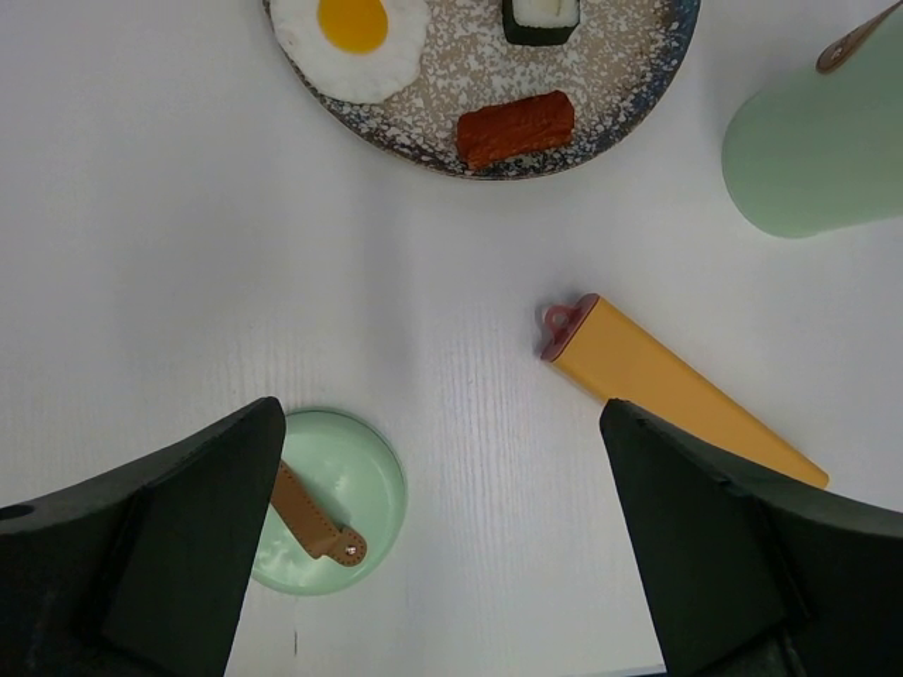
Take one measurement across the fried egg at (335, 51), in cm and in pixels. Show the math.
True size ≈ 7.7 cm
Endpoints: (285, 51), (421, 51)
Size in pixels = 421 − 285 = 136 px
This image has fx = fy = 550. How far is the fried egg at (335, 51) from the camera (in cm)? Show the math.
Distance = focal length × true size ÷ size in pixels = 550 × 7.7 ÷ 136 = 31.1 cm
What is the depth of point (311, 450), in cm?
31.1
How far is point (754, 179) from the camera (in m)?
0.343
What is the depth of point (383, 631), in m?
0.339
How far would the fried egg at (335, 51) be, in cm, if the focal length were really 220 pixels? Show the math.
Distance = focal length × true size ÷ size in pixels = 220 × 7.7 ÷ 136 = 12.5 cm
